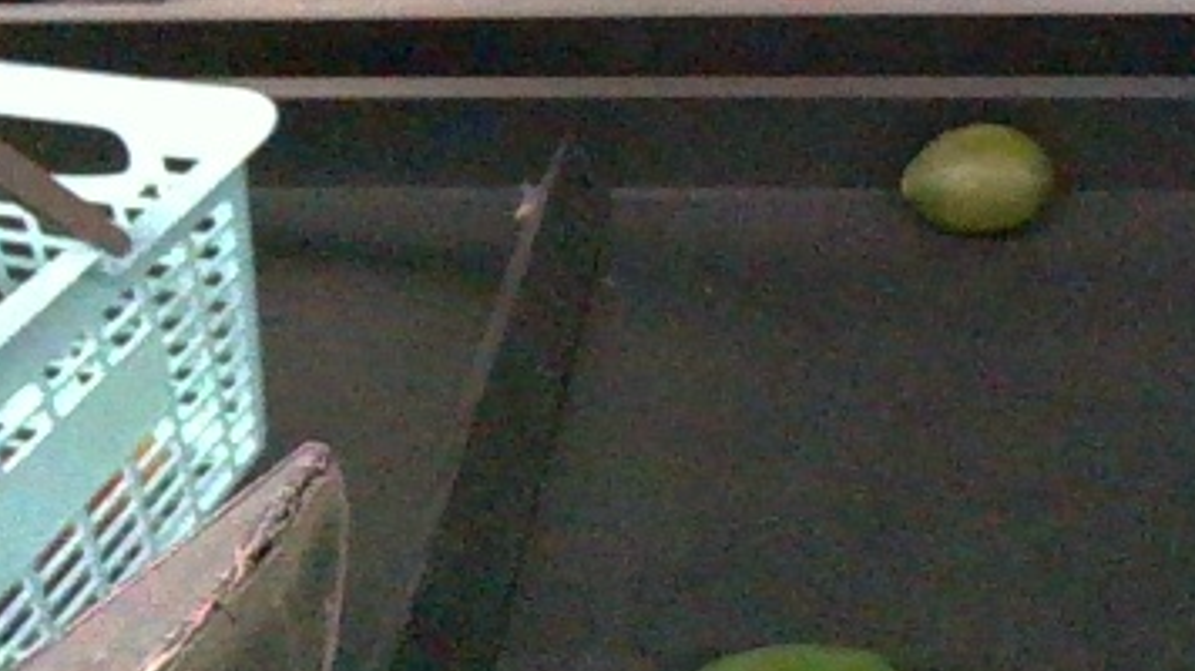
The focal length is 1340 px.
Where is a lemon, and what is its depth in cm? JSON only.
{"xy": [978, 179], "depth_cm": 81.1}
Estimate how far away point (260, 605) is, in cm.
8.3
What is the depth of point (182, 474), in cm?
56.9
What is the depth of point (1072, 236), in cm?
82.8
